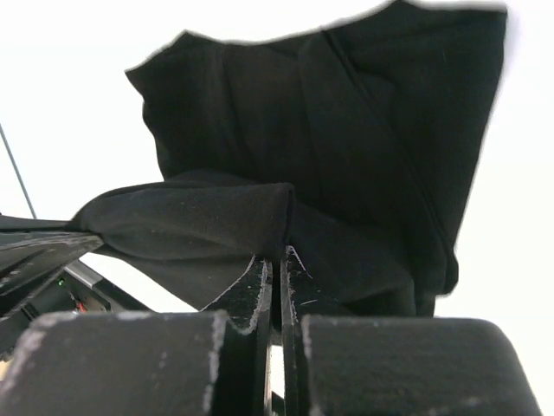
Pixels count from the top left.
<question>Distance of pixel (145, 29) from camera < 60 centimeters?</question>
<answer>Yes</answer>
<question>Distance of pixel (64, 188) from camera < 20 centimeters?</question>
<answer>No</answer>
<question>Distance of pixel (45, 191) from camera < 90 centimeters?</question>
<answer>Yes</answer>
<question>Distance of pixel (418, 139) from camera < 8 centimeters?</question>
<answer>No</answer>
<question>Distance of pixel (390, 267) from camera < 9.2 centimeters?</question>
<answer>No</answer>
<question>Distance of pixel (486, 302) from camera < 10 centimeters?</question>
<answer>No</answer>
